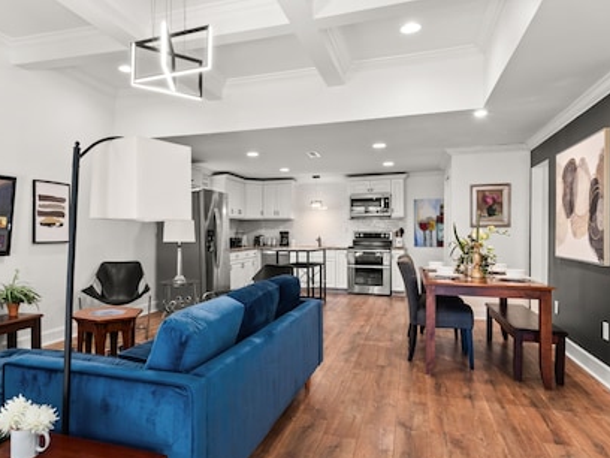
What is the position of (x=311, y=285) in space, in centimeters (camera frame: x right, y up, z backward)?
(8, -98, -849)

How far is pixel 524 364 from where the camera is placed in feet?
14.5

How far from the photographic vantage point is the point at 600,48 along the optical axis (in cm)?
325

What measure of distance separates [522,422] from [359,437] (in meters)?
1.05

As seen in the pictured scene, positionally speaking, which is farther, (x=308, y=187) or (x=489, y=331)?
(x=308, y=187)

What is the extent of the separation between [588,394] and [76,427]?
11.4 ft

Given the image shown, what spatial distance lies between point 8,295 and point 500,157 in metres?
5.85

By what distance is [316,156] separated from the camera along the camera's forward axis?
276 inches

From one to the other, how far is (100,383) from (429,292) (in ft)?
9.46

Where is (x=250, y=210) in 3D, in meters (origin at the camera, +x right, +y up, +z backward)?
(-1.12, 0.38, -9.49)

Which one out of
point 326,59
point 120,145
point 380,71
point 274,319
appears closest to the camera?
point 120,145

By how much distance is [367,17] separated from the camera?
3271 millimetres

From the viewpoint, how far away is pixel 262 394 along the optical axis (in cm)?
227

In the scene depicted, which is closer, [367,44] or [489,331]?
[367,44]

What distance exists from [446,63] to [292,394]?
3337 millimetres

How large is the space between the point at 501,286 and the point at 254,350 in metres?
2.47

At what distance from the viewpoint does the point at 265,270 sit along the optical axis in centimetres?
682

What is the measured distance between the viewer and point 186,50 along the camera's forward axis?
12.7ft

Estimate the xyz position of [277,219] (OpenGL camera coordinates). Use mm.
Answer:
(-603, 203, -9801)

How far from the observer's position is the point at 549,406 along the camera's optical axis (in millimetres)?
3384

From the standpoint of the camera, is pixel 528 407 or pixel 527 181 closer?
pixel 528 407

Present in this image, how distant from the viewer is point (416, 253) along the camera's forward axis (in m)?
9.09

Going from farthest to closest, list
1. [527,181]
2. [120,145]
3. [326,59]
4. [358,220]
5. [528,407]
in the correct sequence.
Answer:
[358,220] > [527,181] > [326,59] > [528,407] > [120,145]
